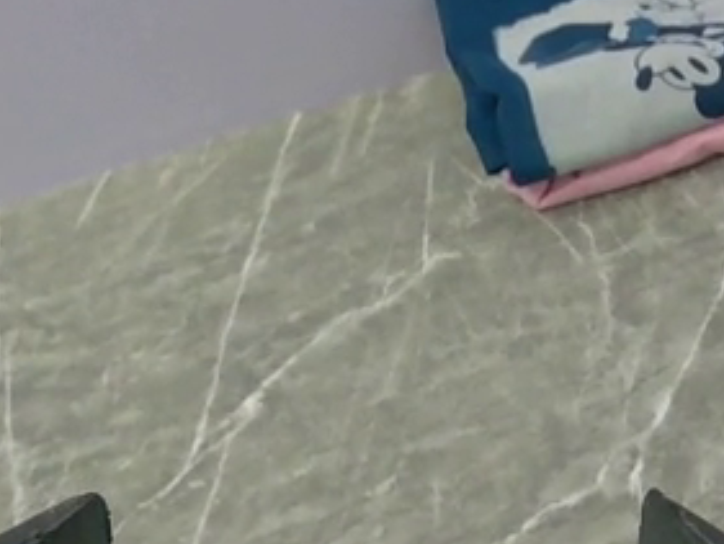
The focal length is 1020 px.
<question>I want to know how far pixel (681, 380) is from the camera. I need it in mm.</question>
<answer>490 mm</answer>
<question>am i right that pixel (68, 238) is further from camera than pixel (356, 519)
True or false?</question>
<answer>true</answer>
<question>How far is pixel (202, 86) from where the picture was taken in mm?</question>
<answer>740 mm</answer>
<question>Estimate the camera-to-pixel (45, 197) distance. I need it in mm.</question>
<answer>776 mm</answer>
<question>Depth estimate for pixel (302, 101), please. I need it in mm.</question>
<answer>755 mm</answer>
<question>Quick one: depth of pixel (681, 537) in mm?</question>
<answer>121 mm</answer>
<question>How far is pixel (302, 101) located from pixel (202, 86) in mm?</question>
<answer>72 mm</answer>
